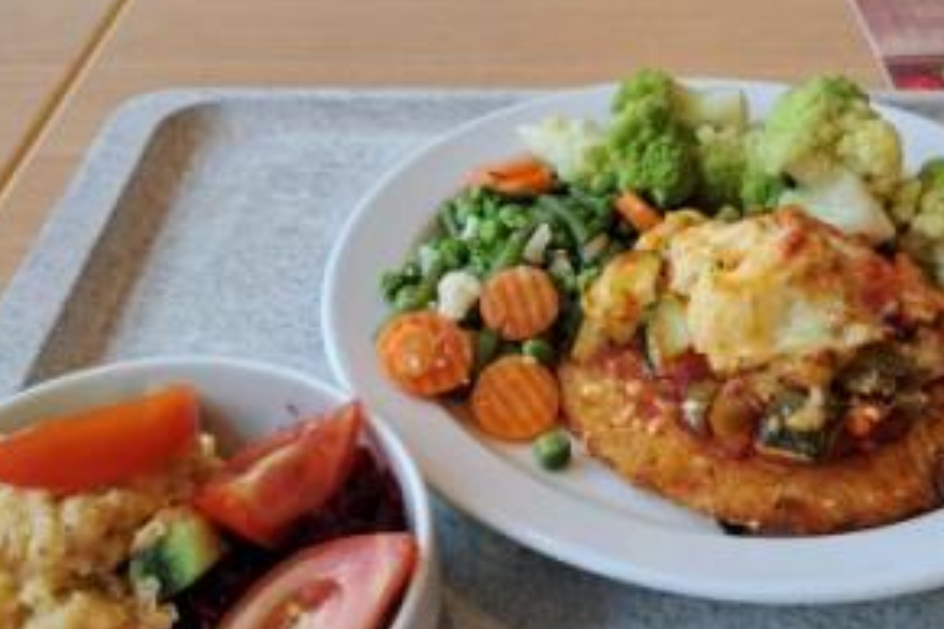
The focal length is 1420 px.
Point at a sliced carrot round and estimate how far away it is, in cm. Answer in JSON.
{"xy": [426, 355], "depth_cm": 45.1}
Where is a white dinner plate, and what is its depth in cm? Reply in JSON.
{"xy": [686, 536], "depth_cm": 40.0}
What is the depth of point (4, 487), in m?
0.36
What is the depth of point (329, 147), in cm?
61.3
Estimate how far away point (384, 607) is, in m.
0.35
